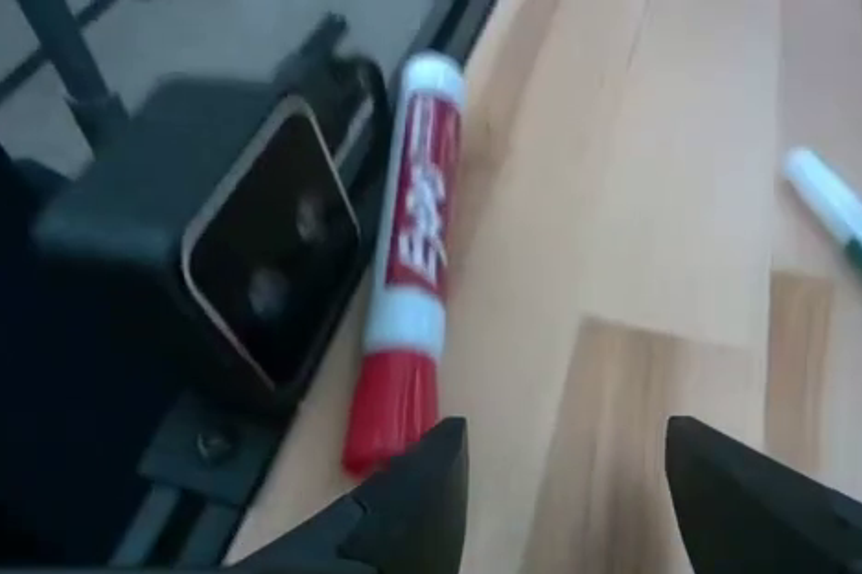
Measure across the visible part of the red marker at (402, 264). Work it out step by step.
Actual span ≈ 1.5 cm
Edges: (376, 261), (445, 271)
Span in pixels = √((445 − 376)² + (271 − 261)²) = 70 px
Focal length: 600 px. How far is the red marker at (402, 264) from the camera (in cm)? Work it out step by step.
Depth = focal length × actual span ÷ span in pixels = 600 × 1.5 ÷ 70 = 12.9 cm
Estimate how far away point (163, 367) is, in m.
0.112
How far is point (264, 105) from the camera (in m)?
0.104
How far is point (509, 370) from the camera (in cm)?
13.0
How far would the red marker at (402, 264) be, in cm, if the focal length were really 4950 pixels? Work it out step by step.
Depth = focal length × actual span ÷ span in pixels = 4950 × 1.5 ÷ 70 = 106.1 cm
